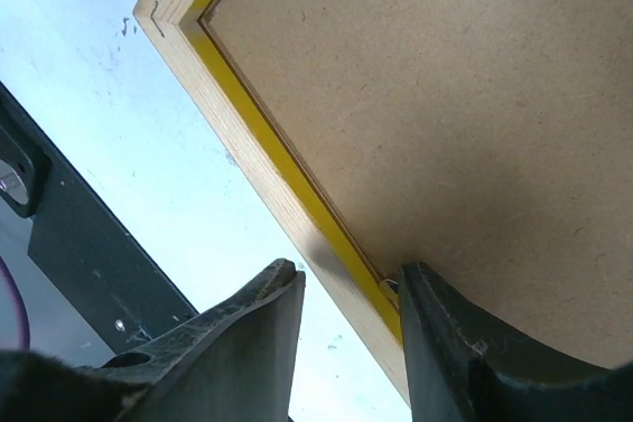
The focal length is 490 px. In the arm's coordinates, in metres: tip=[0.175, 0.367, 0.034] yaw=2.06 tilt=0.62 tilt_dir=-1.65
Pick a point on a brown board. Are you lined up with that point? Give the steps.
Brown board: pixel (552, 105)
Going straight down, the gripper lands at: (359, 260)
Offset right in the image ≈ 0.046 m
Offset up in the image ≈ 0.058 m
Image right, in the arm's axes = (cos(yaw), sin(yaw)) = (cos(2.06), sin(2.06)) = (-0.470, 0.883)
Image up, in the arm's axes = (-sin(yaw), cos(yaw)) = (-0.883, -0.470)
Move = offset right × image right + offset up × image up = 0.046 × (-0.470, 0.883) + 0.058 × (-0.883, -0.470) = (-0.073, 0.013) m
Goal = tip + move = (0.175, 0.367) + (-0.073, 0.013) = (0.102, 0.380) m
Length of the move = √((-0.073)² + 0.013²) = 0.074 m
Lined up (within 0.02 m)? 0.074 ≥ 0.02, so no
